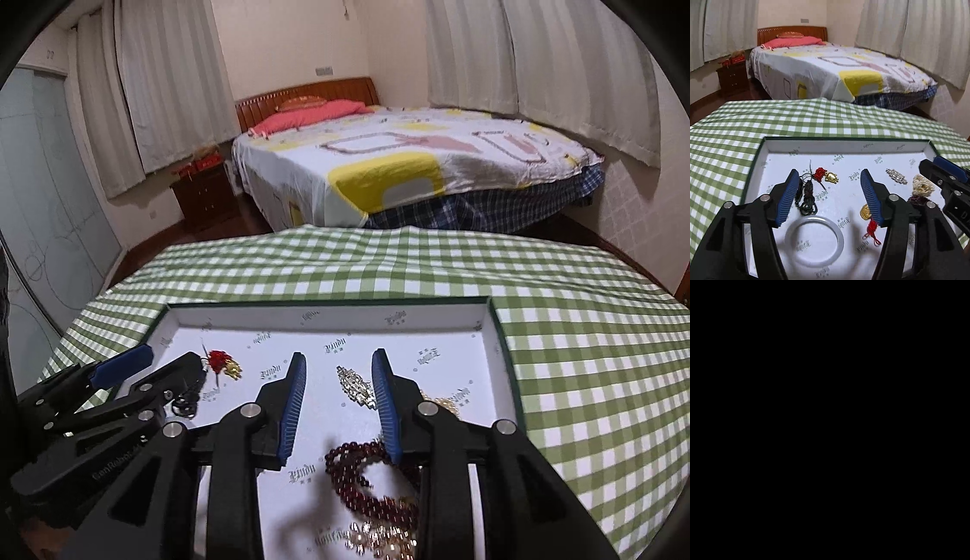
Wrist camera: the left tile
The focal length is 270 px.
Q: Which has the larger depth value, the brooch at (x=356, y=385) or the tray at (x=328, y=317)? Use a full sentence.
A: Out of the brooch at (x=356, y=385) and the tray at (x=328, y=317), the one further from the camera is the tray.
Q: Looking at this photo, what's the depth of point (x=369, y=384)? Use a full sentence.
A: The range from the camera to point (x=369, y=384) is 7.1 inches.
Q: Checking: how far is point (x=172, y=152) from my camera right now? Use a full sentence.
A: The depth of point (x=172, y=152) is 62.8 inches.
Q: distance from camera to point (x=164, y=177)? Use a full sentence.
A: Along the camera's viewing axis, point (x=164, y=177) is 68.3 inches out.
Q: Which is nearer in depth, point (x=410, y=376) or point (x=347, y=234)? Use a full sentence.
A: Between point (x=410, y=376) and point (x=347, y=234), the one closer to the camera is point (x=410, y=376).
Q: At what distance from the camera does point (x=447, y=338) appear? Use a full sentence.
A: As far as I can tell, point (x=447, y=338) is 7.7 inches from the camera.
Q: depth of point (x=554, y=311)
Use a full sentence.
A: From where the picture was taken, point (x=554, y=311) is about 7.3 inches away.
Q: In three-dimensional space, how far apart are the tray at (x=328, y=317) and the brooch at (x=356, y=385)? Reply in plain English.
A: Straight-line distance, the tray at (x=328, y=317) to the brooch at (x=356, y=385): 2.5 inches.
